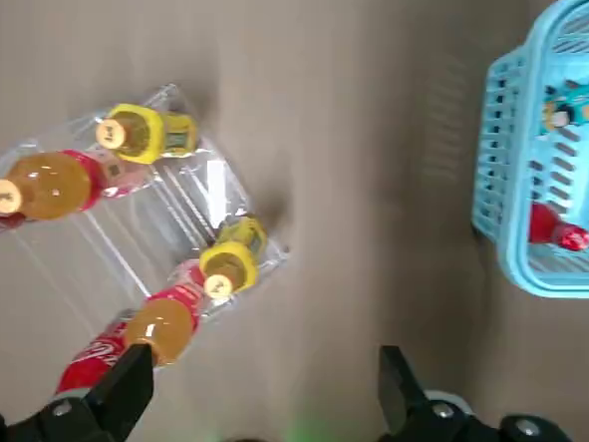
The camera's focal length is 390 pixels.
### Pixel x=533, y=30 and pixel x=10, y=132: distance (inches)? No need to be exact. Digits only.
28

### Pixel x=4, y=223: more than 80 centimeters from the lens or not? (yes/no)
no

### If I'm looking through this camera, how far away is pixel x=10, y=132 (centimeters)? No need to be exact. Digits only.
59

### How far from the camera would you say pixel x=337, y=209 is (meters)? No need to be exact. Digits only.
0.61

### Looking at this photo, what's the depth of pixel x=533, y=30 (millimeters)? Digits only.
398

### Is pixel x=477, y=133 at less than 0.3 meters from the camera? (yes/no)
no

